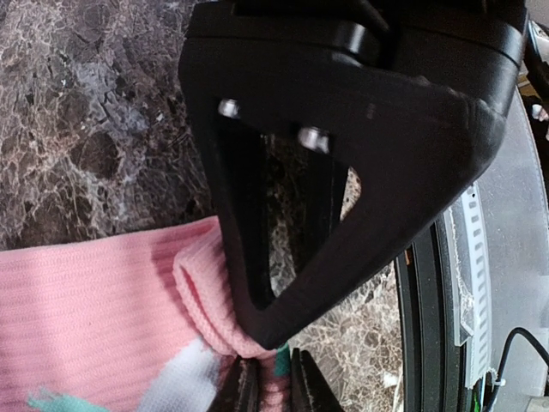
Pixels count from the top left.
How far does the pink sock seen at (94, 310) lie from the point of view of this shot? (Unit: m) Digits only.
0.072
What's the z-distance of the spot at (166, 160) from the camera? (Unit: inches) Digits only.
3.8
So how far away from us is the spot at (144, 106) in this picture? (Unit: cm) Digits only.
9.6
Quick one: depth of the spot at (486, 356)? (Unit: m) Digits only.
0.185
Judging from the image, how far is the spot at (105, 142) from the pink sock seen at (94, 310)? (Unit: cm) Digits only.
5.4
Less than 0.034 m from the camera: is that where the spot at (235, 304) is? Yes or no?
No
